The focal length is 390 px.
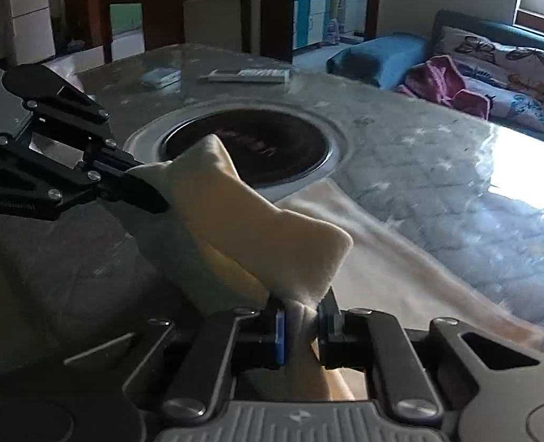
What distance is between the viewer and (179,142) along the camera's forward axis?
555 millimetres

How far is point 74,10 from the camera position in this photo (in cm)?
380.1

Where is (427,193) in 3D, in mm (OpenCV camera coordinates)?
(185, -32, 444)

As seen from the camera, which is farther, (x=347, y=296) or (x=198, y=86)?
(x=198, y=86)

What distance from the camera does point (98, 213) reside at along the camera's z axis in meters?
0.425

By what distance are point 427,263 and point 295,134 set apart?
0.302 metres

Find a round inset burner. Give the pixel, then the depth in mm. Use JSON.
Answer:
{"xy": [247, 150], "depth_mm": 537}

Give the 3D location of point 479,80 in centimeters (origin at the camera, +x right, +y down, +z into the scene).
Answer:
(92.0, -62.0, 149.9)

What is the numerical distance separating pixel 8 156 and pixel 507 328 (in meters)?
0.378

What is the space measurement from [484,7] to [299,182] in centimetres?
186.2

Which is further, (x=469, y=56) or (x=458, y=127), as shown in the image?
(x=469, y=56)

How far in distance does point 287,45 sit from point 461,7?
134.3cm

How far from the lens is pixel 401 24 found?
190.9cm

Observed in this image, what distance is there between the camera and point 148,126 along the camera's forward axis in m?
0.593

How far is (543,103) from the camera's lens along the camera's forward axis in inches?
56.70

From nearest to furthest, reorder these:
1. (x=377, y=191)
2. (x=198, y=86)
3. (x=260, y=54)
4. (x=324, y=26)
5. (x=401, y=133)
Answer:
(x=377, y=191) < (x=401, y=133) < (x=198, y=86) < (x=260, y=54) < (x=324, y=26)

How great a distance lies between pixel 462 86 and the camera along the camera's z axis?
146.3 centimetres

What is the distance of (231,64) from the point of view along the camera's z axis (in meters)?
0.840

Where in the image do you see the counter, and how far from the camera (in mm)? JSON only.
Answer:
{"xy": [485, 192], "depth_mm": 442}
